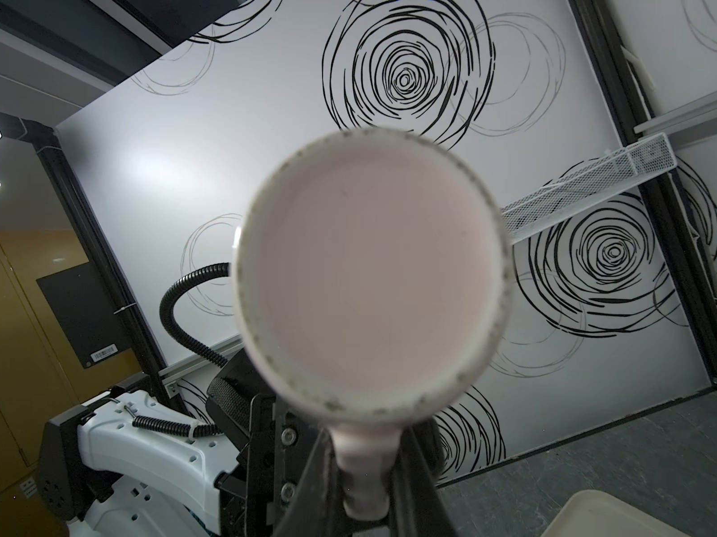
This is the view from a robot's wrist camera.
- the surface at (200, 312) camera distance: 26.0in
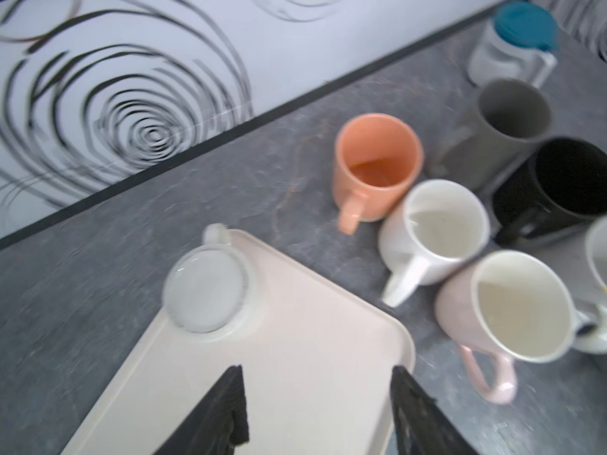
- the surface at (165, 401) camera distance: 10.7in
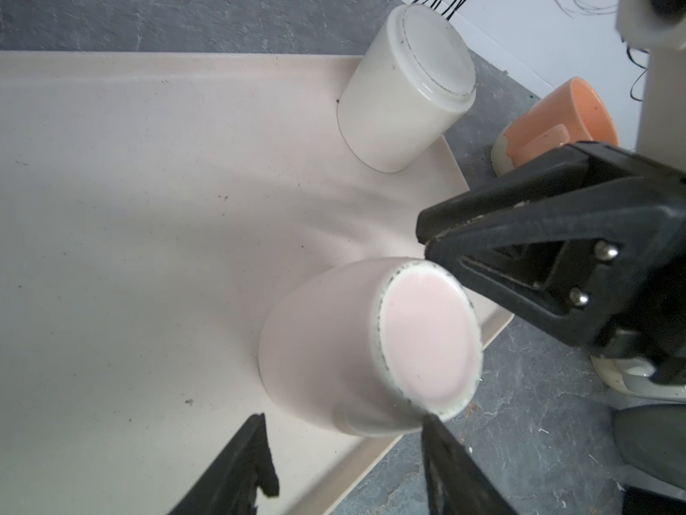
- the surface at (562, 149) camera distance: 5.4in
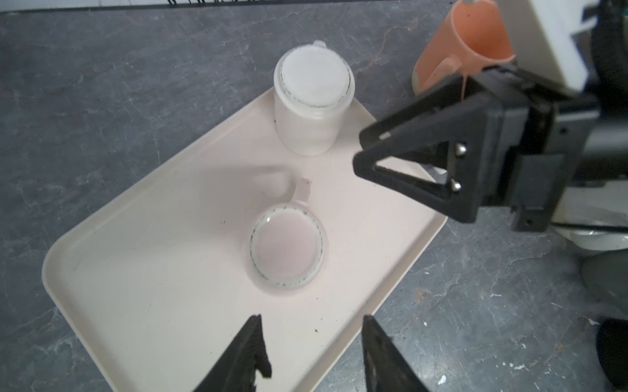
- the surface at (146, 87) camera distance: 11.1in
